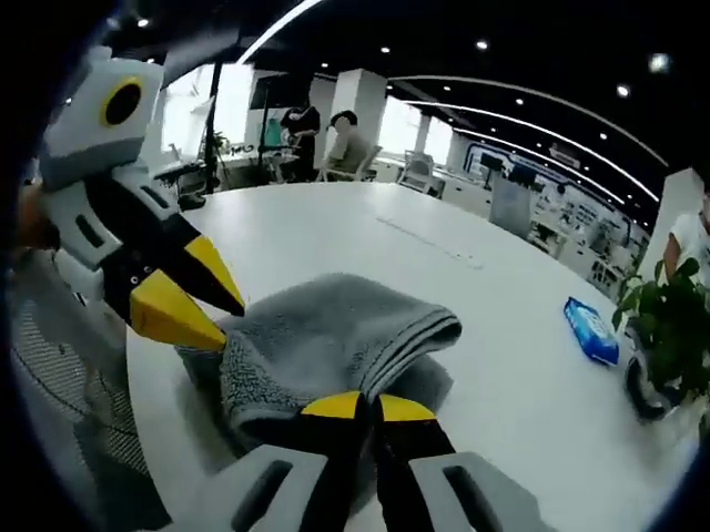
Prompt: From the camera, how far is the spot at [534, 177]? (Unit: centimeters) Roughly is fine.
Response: 386 cm

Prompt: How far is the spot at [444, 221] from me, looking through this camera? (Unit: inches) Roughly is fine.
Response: 28 in

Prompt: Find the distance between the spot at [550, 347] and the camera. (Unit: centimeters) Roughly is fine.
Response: 27 cm

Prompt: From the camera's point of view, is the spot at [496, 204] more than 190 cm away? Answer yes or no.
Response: no

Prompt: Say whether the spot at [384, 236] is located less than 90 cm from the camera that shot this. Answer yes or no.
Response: yes

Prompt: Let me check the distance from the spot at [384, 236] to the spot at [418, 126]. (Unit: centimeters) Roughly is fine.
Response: 620 cm

